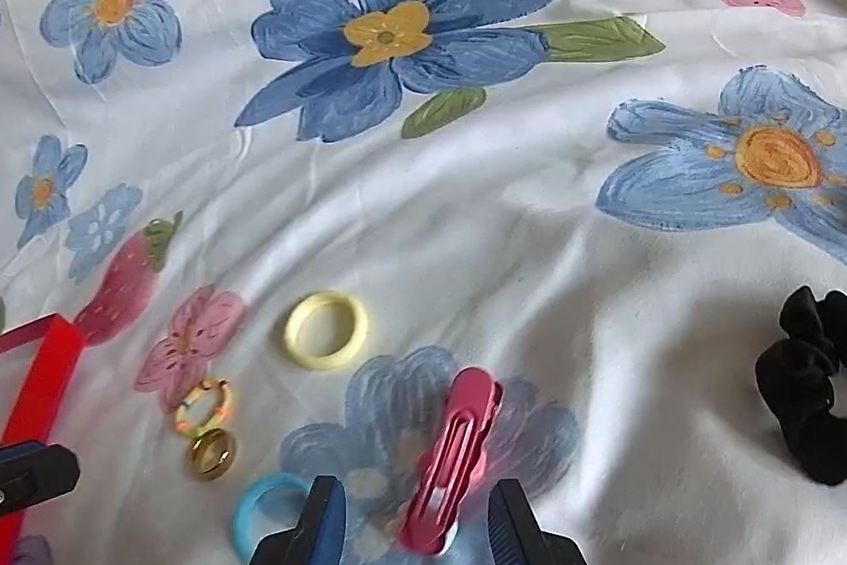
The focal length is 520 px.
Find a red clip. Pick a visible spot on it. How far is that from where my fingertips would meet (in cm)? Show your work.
Where the fingertips would meet: pixel (411, 500), depth ≈ 12.9 cm
Red clip: pixel (456, 462), depth ≈ 15.4 cm
Forward = object depth − fingertip depth = 15.4 − 12.9 = 2.5 cm
Right of the fingertips ≈ 1.4 cm
Down from the fingertips ≈ -0.5 cm
Total distance = √(forward² + right² + down²) = √(2.5² + 1.4² + (-0.5)²) = 2.9 cm
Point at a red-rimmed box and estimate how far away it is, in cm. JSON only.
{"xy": [45, 355], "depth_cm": 25.0}
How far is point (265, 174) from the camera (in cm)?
32.4
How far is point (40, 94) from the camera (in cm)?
41.9
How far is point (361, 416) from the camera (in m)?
0.185
